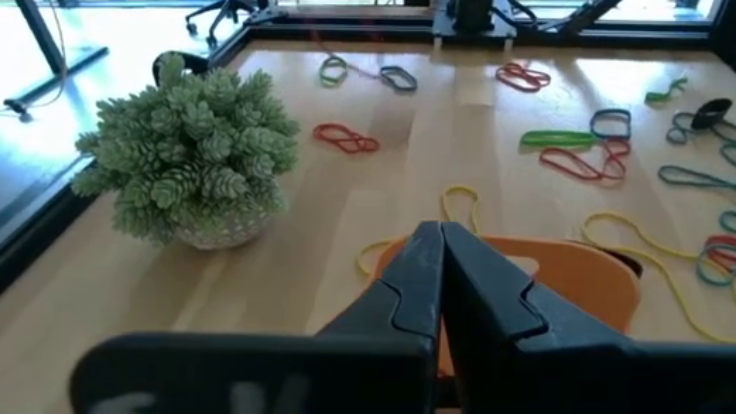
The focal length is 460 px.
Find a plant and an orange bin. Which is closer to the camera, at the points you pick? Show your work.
Plant: at (191, 146), depth ≈ 30.7 cm
Orange bin: at (599, 284), depth ≈ 26.0 cm
Compare the depths: 26.0 < 30.7
Closer: orange bin
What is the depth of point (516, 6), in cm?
75.6
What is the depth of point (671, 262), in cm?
35.2
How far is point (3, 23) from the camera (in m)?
3.525
